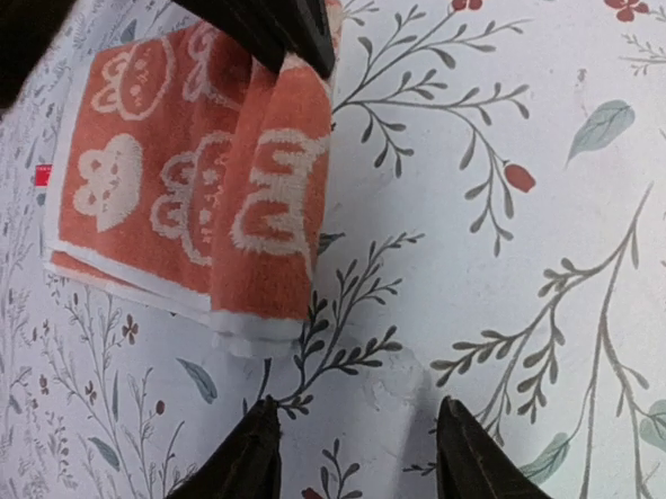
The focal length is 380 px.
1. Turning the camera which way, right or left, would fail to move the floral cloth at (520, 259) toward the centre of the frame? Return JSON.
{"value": "left"}
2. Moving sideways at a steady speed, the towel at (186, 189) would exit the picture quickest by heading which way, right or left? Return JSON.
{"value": "left"}
